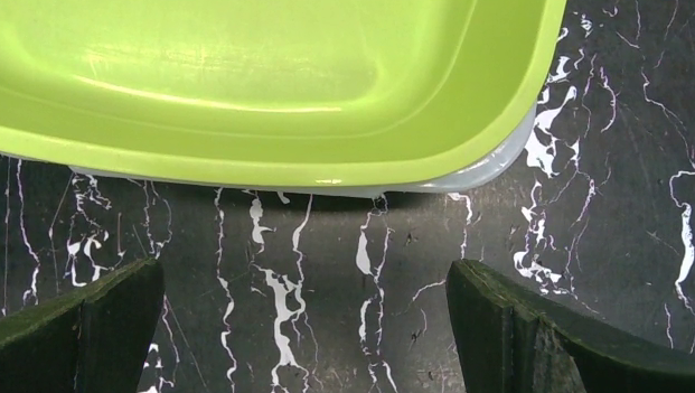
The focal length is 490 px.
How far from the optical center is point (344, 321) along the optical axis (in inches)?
12.16

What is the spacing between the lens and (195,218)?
31.7cm

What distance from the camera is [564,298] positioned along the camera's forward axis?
0.996 feet

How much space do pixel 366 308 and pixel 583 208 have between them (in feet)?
0.490

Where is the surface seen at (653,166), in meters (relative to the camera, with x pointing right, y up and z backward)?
(0.189, 0.018, -0.306)

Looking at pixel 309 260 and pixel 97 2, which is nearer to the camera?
pixel 97 2

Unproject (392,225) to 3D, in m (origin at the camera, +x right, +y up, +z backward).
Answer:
(0.028, -0.019, -0.311)

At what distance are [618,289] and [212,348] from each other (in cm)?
26.0

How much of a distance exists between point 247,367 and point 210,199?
0.112 metres

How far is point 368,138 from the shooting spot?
23.3 centimetres

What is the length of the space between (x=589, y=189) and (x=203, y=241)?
0.248m

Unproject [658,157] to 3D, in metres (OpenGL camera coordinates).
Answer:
(0.193, 0.024, -0.306)

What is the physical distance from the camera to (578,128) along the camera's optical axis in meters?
0.309

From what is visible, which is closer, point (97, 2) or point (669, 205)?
point (97, 2)

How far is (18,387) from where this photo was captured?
0.075 meters

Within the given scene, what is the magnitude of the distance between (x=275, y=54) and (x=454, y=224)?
0.496 feet

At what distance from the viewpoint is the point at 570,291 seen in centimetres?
30.4

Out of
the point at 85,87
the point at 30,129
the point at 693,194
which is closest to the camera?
the point at 30,129

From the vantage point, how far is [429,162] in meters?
0.180

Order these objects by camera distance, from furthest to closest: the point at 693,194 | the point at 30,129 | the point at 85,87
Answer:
the point at 693,194 > the point at 85,87 > the point at 30,129

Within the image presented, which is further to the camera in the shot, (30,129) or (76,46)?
(76,46)

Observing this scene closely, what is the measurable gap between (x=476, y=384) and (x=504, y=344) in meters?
0.024

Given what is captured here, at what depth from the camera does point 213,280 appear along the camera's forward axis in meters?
0.314
